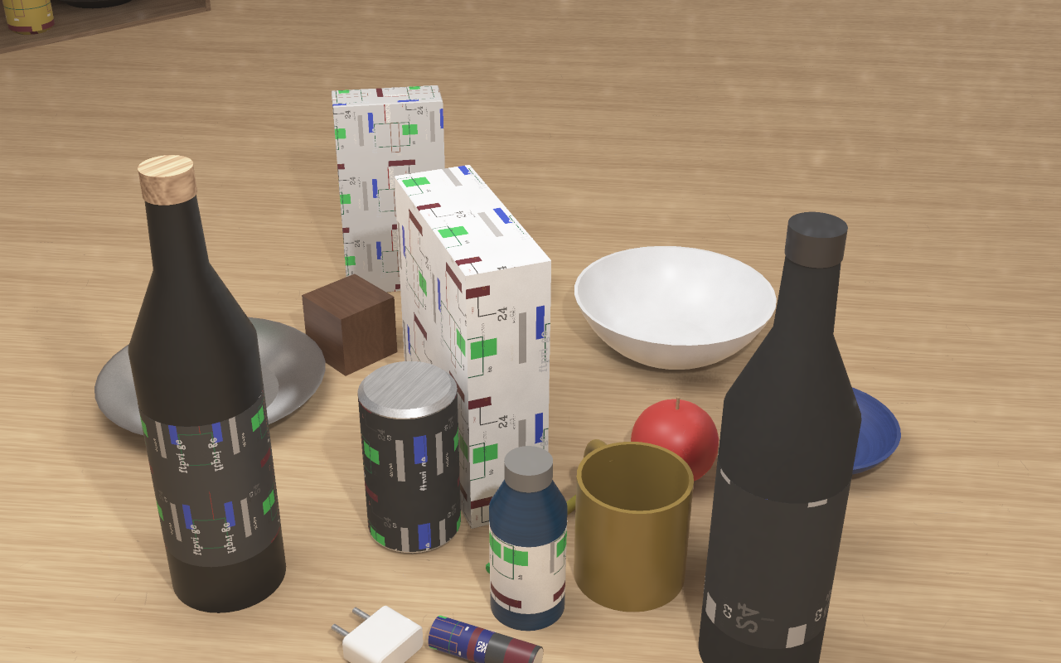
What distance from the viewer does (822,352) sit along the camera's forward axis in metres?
0.66

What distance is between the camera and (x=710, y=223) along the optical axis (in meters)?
1.32

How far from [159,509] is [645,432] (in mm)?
343

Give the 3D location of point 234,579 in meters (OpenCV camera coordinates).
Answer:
(-0.191, 0.160, 0.808)

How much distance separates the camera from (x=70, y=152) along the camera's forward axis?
1465 mm

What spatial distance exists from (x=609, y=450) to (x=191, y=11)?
1347mm

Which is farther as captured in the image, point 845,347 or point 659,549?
point 845,347

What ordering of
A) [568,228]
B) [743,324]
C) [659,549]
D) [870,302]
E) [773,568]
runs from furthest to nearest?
[568,228] → [870,302] → [743,324] → [659,549] → [773,568]

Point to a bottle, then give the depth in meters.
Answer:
(527, 543), 0.770 meters

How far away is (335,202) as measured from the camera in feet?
4.44

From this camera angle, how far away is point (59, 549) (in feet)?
2.86

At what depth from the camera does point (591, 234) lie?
1.29m

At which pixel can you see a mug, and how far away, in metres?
(632, 541), 0.792 metres

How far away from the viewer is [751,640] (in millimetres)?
742

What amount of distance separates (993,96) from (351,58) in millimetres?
869

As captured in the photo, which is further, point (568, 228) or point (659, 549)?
point (568, 228)

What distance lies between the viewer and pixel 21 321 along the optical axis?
113.6cm

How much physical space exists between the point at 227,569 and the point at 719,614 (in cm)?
31.3

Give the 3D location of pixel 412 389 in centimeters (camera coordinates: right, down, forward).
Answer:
(-7.8, 3.8, 82.8)
